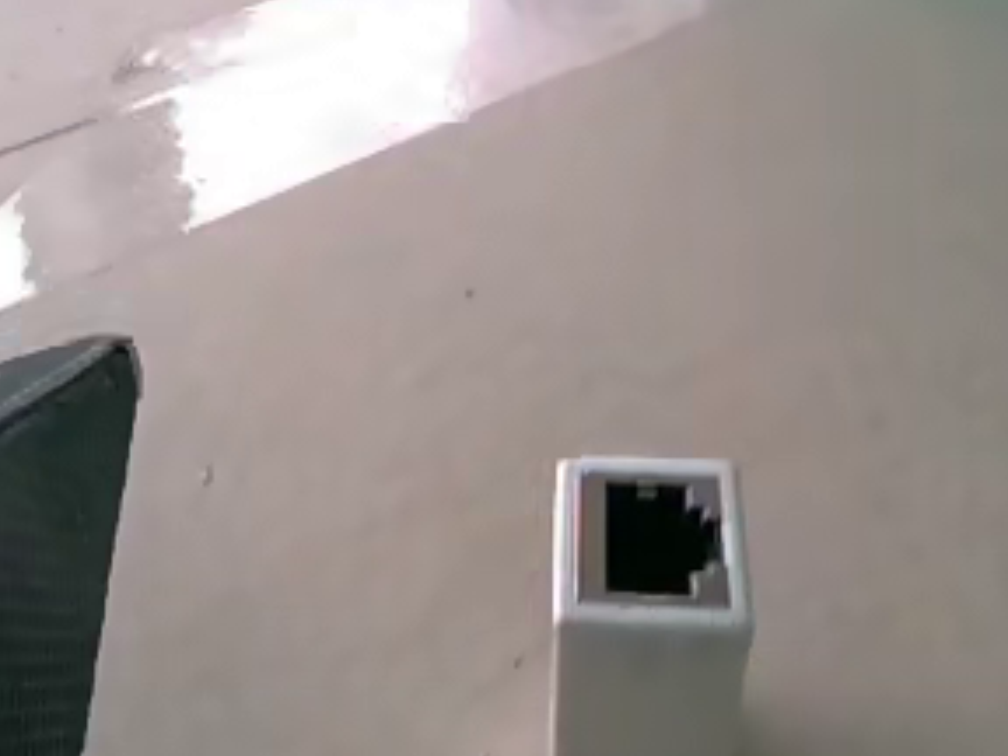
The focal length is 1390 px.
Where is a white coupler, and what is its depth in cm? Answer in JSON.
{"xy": [652, 645], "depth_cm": 11.9}
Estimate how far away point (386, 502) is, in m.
0.172
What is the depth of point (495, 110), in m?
0.248
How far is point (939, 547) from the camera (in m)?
0.164
